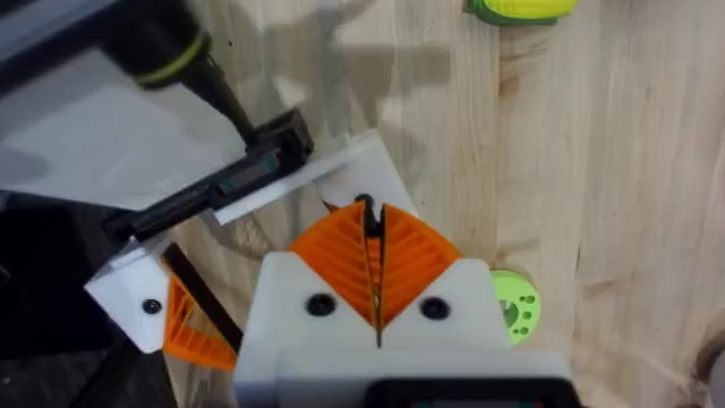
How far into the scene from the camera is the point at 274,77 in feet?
1.176

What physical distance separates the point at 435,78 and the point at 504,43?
2.67 inches

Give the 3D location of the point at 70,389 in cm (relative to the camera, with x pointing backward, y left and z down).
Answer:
(-144.6, 103.7, 66.9)

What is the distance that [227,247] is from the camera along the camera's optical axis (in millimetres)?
404

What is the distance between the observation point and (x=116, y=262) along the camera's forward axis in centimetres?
21.3

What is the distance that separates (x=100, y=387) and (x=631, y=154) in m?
0.502

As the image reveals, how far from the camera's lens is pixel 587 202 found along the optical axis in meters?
0.422

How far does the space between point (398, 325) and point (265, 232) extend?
297 mm

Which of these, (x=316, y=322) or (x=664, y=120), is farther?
(x=664, y=120)

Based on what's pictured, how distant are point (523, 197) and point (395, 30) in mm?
204

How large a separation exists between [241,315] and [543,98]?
0.365 meters

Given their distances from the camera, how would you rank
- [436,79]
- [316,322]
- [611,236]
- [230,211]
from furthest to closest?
[611,236]
[436,79]
[230,211]
[316,322]

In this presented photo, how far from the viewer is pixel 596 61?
0.379 meters

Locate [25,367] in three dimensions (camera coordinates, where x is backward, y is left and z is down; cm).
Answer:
(-140.2, 115.8, 57.5)

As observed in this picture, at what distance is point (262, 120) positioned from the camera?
0.369 meters

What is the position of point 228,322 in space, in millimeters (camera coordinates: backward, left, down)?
(-247, 83, 74)

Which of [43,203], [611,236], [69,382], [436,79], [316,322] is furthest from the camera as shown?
[69,382]

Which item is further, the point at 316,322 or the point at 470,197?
the point at 470,197

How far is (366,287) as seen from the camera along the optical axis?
15.6cm

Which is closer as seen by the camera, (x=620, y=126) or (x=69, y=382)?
(x=620, y=126)

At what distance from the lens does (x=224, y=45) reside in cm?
34.6

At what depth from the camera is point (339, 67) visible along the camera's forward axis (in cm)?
36.0

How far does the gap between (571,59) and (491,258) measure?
20.6cm
